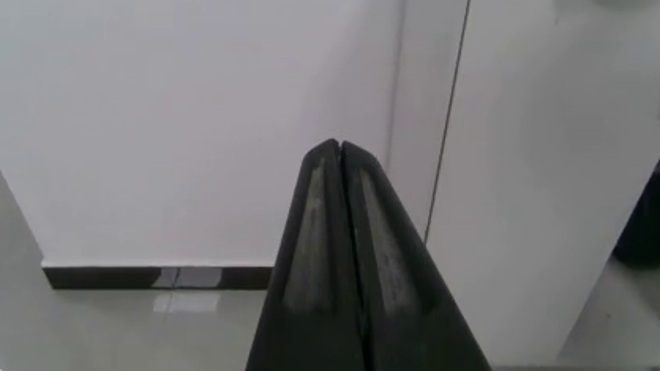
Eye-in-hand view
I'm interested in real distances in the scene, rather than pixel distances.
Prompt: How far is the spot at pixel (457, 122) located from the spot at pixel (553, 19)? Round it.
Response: about 10 centimeters

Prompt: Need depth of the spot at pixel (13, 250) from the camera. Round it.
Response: about 90 centimeters

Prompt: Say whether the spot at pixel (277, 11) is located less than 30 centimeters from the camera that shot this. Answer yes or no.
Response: no

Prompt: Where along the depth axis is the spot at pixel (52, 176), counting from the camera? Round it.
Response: about 71 centimeters

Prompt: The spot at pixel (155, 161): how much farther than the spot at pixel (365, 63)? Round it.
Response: about 9 centimeters

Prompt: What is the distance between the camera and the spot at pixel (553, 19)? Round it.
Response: about 38 centimeters

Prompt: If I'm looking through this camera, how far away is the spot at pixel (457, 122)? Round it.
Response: about 43 centimeters

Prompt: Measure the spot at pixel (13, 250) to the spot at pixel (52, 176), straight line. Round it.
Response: about 29 centimeters

